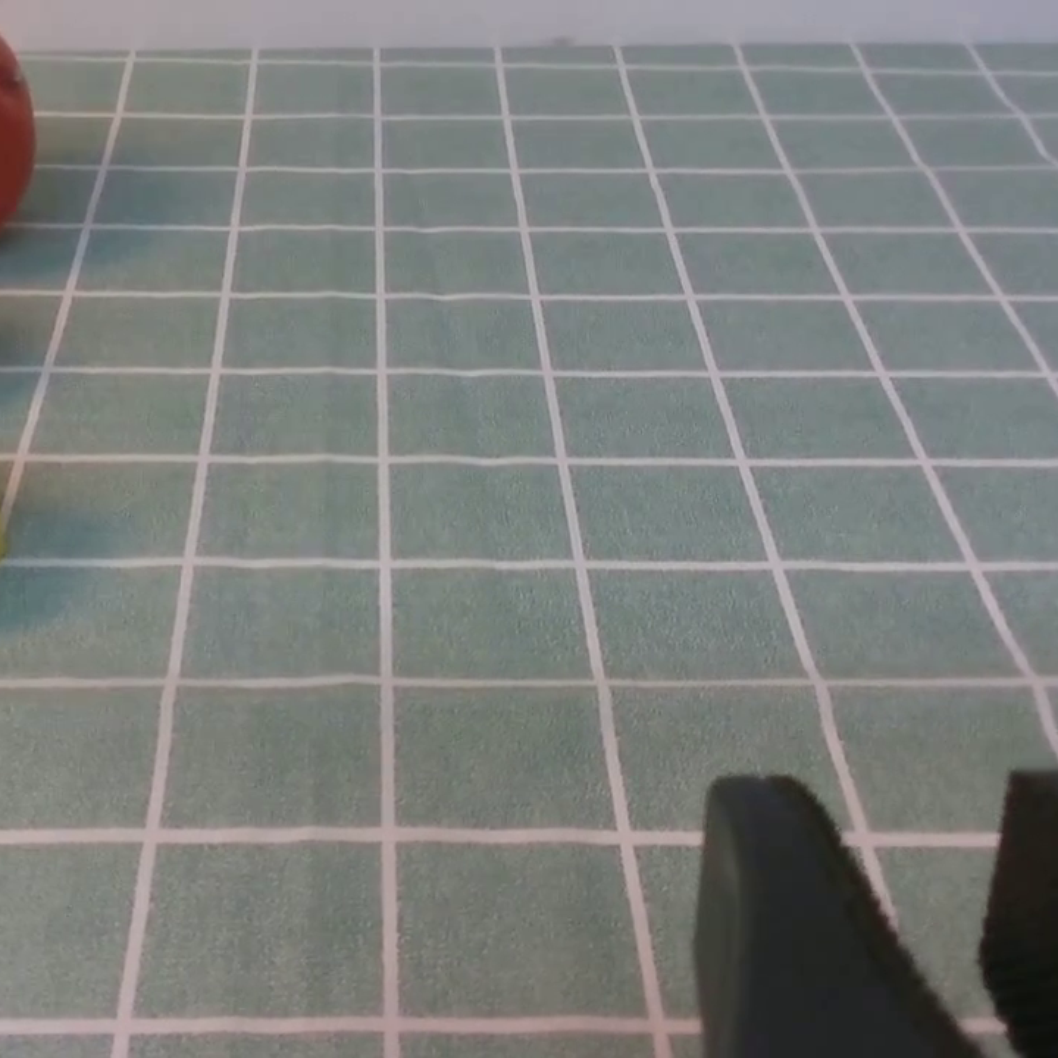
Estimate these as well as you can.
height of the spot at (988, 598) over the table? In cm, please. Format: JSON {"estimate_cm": 0.0}
